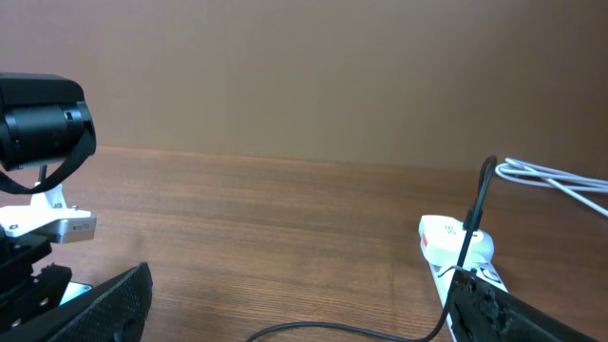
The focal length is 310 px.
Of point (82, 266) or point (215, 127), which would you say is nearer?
point (82, 266)

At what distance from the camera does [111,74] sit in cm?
61.4

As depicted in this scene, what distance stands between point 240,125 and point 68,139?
414mm

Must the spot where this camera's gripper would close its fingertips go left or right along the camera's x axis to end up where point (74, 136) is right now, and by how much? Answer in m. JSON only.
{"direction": "left", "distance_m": 0.166}

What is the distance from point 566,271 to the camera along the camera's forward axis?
0.365 m

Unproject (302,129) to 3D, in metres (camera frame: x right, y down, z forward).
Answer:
(0.003, -0.080, 0.615)

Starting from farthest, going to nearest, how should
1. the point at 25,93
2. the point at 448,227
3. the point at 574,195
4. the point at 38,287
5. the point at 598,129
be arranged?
the point at 598,129 > the point at 574,195 > the point at 448,227 > the point at 38,287 > the point at 25,93

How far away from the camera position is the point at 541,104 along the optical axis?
21.30 inches

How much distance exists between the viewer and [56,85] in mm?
220

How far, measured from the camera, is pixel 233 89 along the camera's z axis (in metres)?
0.597

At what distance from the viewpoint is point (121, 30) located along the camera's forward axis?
1.886 feet

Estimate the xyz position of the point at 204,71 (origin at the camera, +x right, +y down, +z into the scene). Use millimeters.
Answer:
(-184, -188, 589)

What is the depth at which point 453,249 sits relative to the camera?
1.046 feet

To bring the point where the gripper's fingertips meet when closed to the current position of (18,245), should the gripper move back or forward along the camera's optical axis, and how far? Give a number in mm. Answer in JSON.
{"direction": "forward", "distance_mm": 131}

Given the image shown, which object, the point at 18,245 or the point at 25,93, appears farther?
the point at 18,245

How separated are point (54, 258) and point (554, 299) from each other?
1.854 ft

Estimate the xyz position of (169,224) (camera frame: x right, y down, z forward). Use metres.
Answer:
(-0.184, 0.076, 0.430)

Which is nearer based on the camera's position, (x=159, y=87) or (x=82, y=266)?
(x=82, y=266)

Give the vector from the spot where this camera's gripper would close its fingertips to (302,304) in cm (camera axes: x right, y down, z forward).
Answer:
(0.2, 10.2, 21.8)

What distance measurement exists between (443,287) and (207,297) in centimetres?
24.6

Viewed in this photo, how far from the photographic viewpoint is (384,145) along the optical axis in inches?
23.98

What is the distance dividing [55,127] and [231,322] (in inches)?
8.62

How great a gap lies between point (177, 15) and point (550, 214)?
2.316ft

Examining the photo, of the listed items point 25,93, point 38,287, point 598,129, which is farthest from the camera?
point 598,129

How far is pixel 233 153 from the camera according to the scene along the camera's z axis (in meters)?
0.656

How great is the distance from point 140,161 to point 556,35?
772 mm

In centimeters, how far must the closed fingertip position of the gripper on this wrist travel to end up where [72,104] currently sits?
23.3
